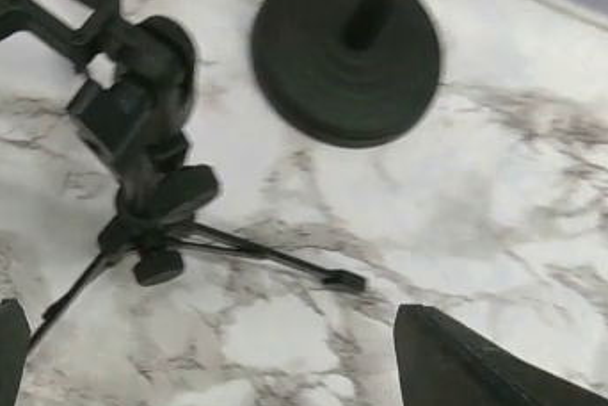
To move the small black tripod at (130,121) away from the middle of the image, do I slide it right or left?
Left
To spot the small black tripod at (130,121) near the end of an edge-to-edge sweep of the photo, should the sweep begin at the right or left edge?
Right
